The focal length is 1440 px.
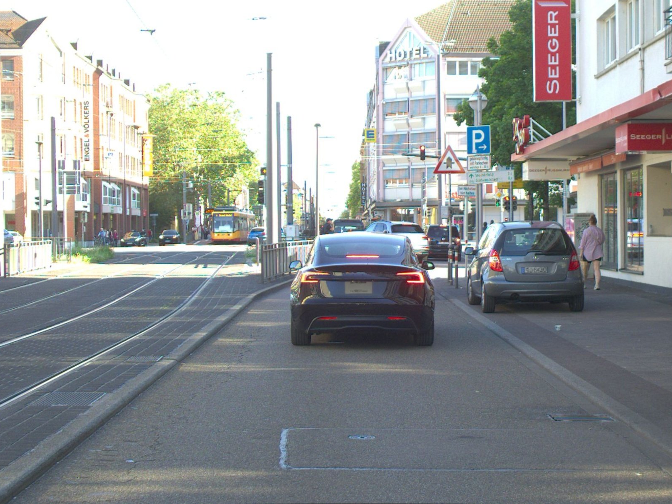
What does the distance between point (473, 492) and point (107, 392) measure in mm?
5150

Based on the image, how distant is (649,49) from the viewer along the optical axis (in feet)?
108

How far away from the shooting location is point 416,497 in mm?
8226

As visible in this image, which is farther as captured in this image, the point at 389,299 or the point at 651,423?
the point at 389,299

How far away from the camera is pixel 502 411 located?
1202 centimetres

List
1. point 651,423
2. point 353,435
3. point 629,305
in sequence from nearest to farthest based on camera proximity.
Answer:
point 353,435 → point 651,423 → point 629,305

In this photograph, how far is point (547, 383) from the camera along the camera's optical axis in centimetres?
1434

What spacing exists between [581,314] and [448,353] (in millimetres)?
7399

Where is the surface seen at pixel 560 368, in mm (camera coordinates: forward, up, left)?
(15501, -1254, -2426)

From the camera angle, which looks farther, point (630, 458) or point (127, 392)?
point (127, 392)

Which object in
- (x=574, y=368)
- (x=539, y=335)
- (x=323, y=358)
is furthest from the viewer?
(x=539, y=335)

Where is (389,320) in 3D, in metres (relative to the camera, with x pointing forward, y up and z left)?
(17.38, -0.82, -0.64)

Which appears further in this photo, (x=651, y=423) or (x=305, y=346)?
(x=305, y=346)

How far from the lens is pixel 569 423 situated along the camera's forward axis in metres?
11.4

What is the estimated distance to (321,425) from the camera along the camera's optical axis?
36.4ft

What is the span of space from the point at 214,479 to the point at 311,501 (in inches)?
34.8

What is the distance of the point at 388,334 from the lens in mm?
17496

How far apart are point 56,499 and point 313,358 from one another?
347 inches

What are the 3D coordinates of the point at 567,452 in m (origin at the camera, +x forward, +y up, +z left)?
(9.81, -1.36, -1.58)

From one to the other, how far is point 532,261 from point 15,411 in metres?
14.4

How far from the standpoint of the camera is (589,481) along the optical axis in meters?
8.81

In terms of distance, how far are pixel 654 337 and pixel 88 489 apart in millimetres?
12374

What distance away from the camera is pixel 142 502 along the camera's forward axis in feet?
26.4
